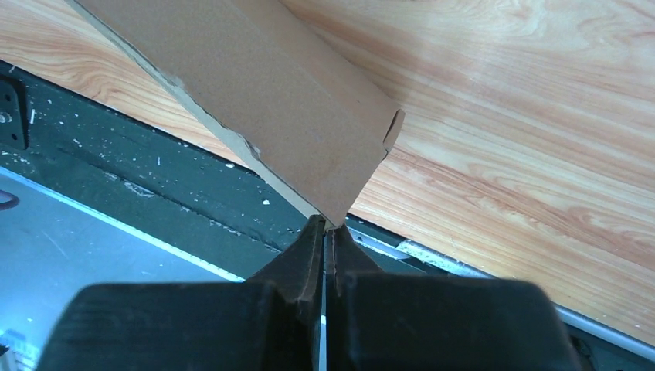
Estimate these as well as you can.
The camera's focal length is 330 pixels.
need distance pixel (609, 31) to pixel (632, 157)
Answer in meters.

0.079 m

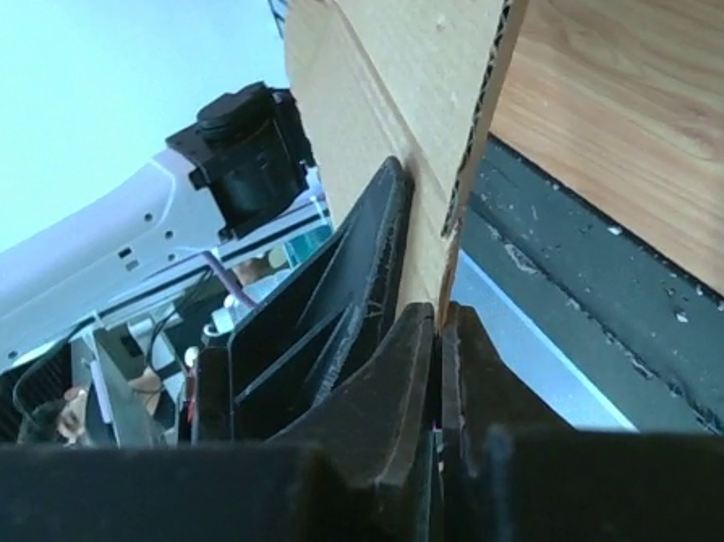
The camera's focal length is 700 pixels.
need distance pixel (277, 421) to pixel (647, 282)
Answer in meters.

0.157 m

